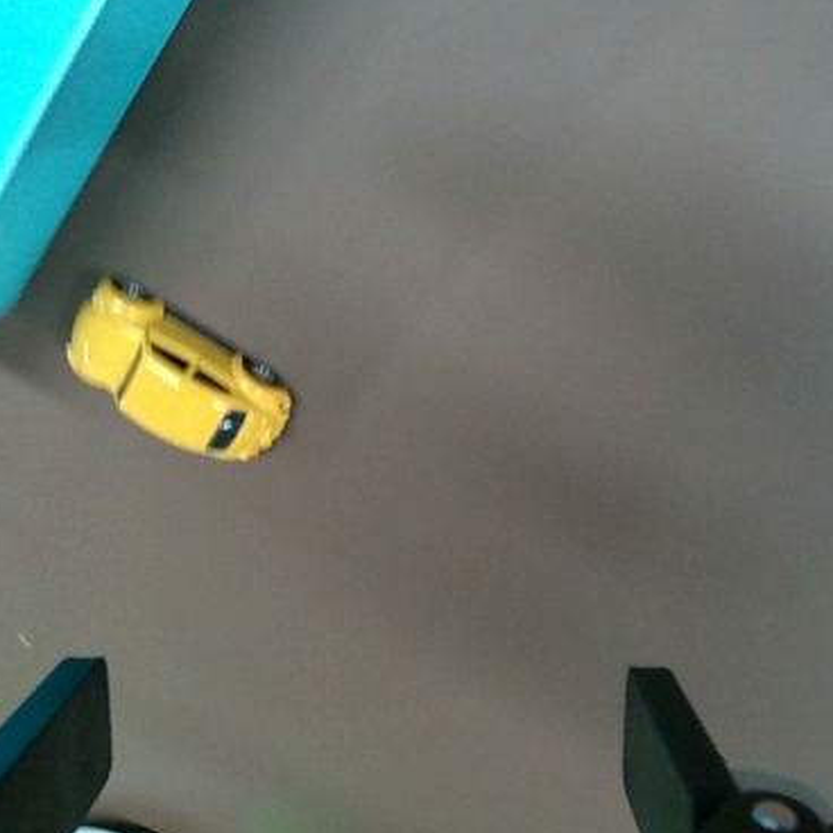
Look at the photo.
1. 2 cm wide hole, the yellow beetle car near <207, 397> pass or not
Nope
